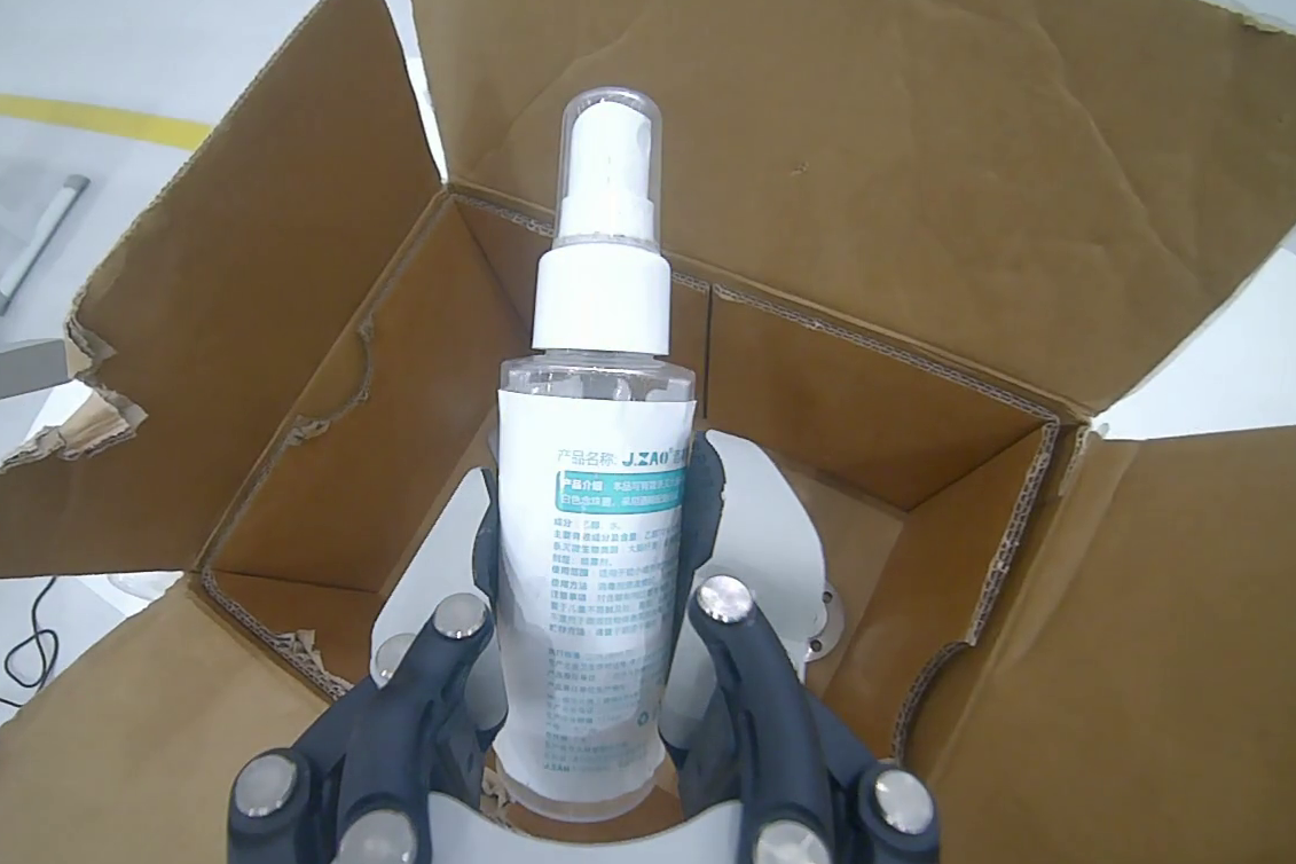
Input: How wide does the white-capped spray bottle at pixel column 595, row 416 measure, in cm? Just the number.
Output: 3.9
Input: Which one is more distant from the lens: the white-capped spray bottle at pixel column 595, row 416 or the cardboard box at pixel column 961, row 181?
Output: cardboard box
